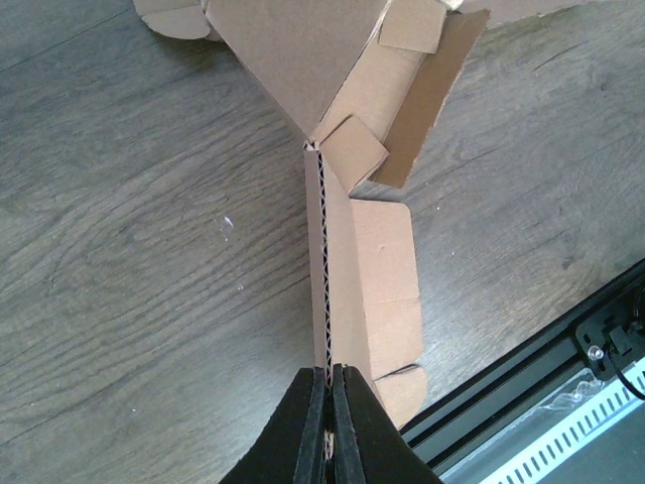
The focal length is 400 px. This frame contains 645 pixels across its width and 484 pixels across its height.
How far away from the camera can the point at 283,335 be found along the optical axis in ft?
1.240

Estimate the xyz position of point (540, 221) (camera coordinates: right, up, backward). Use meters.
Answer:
(0.234, 0.026, -0.429)

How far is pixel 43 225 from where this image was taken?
0.346 m

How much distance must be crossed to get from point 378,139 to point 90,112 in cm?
27.4

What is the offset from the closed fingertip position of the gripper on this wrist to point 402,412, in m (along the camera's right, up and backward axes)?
(0.075, -0.132, -0.297)

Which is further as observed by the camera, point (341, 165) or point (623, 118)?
point (623, 118)

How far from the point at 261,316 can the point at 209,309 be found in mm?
49

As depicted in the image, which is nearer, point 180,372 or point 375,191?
point 180,372

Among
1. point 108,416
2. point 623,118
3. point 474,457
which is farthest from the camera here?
point 623,118

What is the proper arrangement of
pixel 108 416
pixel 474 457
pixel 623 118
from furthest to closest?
pixel 623 118, pixel 474 457, pixel 108 416

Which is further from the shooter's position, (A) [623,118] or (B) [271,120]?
(A) [623,118]

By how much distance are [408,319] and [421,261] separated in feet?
0.196

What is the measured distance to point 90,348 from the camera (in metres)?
0.349

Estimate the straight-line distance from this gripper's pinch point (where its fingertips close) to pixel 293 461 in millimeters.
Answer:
42

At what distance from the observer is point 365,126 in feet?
1.296

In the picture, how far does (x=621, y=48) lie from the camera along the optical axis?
0.455 meters

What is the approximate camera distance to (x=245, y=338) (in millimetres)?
372

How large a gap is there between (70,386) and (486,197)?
0.440 m

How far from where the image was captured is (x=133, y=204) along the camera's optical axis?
0.360m

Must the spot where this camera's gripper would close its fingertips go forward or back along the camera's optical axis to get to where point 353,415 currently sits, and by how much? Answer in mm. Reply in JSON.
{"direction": "back", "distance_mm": 29}

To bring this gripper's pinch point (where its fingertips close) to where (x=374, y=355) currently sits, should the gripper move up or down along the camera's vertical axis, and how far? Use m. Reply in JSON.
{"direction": "down", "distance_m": 0.073}

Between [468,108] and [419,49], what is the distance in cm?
8.0

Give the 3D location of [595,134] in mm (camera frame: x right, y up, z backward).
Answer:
(306, 126, -445)

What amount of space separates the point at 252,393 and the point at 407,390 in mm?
153

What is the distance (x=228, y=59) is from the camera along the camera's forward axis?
38.0cm

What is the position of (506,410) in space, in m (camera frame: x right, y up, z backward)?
(0.190, -0.174, -0.413)

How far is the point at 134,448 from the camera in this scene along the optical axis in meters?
0.352
